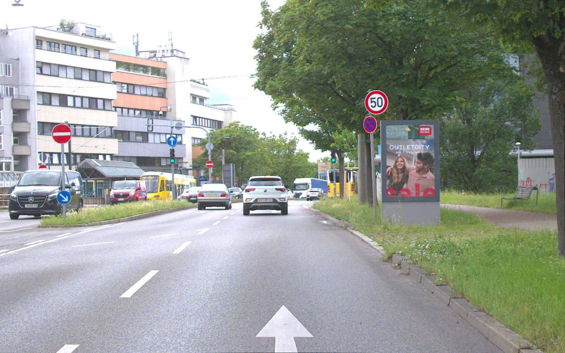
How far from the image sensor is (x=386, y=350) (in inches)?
325

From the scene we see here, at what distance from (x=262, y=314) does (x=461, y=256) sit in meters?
4.19

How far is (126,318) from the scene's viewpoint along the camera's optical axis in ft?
32.3

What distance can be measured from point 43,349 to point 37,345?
0.70 ft

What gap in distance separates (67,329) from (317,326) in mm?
2294

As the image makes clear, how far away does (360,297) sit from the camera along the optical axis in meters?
11.4

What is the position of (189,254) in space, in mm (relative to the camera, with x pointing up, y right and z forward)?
(-1382, -1562, 17263)

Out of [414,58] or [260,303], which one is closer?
[260,303]

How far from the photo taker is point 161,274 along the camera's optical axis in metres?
13.9

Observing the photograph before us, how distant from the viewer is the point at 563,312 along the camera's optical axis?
8.29 metres

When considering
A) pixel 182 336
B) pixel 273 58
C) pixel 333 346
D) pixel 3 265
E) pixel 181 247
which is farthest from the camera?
pixel 273 58

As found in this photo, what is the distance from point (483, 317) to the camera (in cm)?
938

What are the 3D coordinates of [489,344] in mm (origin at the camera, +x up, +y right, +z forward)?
(-1418, 1740, 8388)

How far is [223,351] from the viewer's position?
8.15 m

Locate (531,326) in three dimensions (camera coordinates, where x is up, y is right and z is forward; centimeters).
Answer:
(-126, 208, 835)

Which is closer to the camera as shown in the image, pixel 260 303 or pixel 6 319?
pixel 6 319

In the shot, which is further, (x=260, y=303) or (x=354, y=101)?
(x=354, y=101)

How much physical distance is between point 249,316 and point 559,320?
322 centimetres

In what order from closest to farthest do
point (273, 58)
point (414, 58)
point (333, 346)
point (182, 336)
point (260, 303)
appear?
point (333, 346), point (182, 336), point (260, 303), point (414, 58), point (273, 58)

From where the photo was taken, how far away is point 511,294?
9.72 meters

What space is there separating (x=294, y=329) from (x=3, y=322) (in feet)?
9.14

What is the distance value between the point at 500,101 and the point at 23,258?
192ft

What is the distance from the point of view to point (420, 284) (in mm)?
12560
